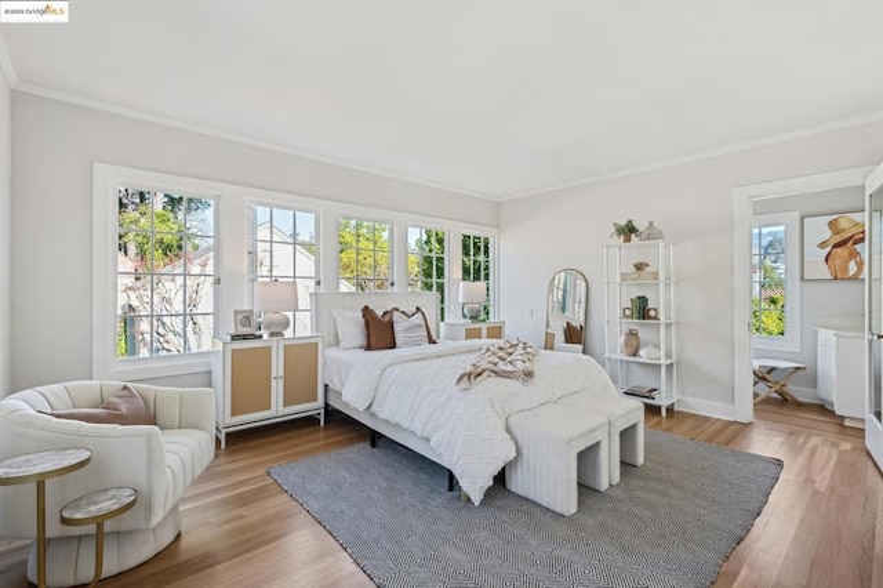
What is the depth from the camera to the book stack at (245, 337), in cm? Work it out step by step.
Opposite edges: (227, 337), (263, 336)
Physical span parallel to the image plane ≈ 29.8 cm
Span in pixels = √((263 - 227)² + (337 - 336)²) = 36 px
Focal length ≈ 430 px
Depth = focal length × physical span / span in pixels = 430 × 29.8 / 36 = 355.9 cm
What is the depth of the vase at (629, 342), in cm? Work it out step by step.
Opposite edges: (630, 328), (630, 356)
Physical span parallel to the image plane ≈ 30.0 cm
Span in pixels = 356 - 328 = 28 px
Depth = focal length × physical span / span in pixels = 430 × 30.0 / 28 = 460.7 cm
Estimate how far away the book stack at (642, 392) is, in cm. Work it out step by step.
Opposite edges: (623, 390), (658, 394)
Physical span parallel to the image plane ≈ 35.4 cm
Span in pixels = √((658 - 623)² + (394 - 390)²) = 35 px
Depth = focal length × physical span / span in pixels = 430 × 35.4 / 35 = 434.9 cm
